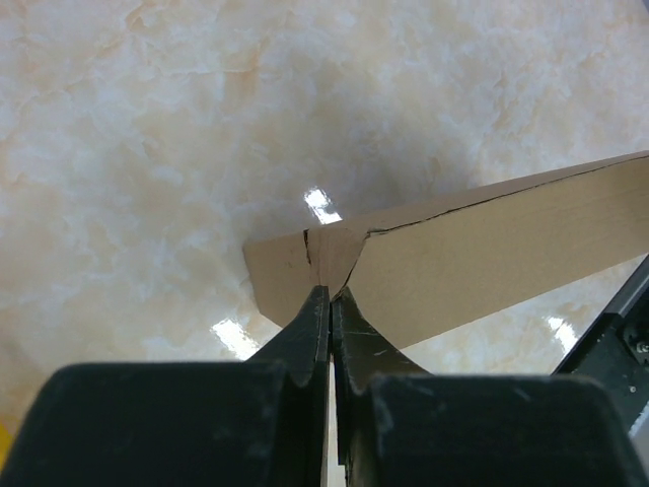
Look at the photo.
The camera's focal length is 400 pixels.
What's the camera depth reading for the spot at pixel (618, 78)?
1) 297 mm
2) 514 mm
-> 2
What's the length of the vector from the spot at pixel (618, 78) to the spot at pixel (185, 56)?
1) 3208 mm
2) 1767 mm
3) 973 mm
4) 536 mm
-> 4
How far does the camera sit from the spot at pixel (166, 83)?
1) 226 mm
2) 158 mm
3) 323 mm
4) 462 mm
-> 3
